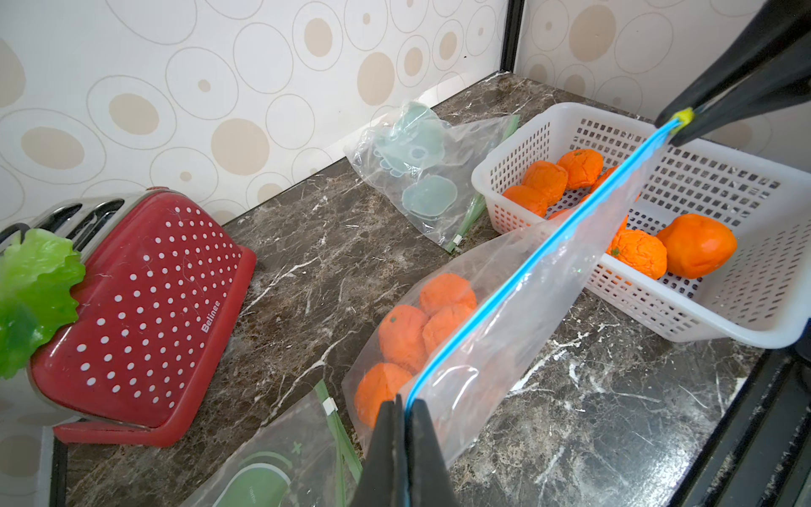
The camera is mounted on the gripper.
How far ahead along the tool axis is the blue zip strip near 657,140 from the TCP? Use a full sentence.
The fingertips would draw level with the blue zip strip near 657,140 after a forward move of 10.0 cm.
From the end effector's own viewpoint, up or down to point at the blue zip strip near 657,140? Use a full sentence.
In image space, the end effector points at the blue zip strip near 657,140 after moving up.
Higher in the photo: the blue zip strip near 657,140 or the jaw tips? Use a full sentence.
In the photo, the blue zip strip near 657,140 appears higher than the jaw tips.
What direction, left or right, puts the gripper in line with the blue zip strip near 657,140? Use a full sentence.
To center on the blue zip strip near 657,140, the arm must translate right.
